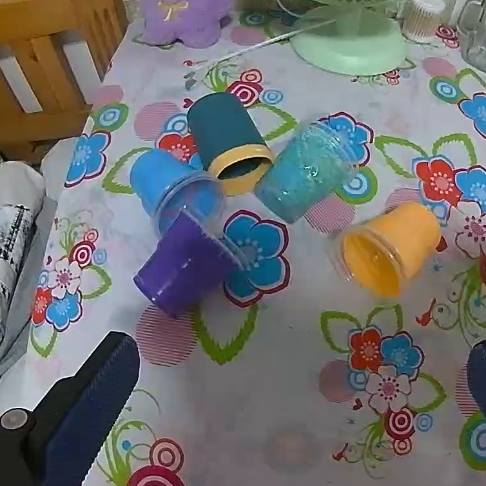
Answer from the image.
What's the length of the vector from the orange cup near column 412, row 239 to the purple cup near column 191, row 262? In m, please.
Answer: ~0.183 m.
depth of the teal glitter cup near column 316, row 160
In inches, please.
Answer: ~14.1 in.
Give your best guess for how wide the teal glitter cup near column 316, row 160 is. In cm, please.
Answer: ~5.9 cm.
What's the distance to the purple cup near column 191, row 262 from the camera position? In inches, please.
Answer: ~12.0 in.
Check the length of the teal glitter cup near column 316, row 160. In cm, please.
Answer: ~9.5 cm.
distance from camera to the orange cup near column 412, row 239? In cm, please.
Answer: ~32.5 cm.
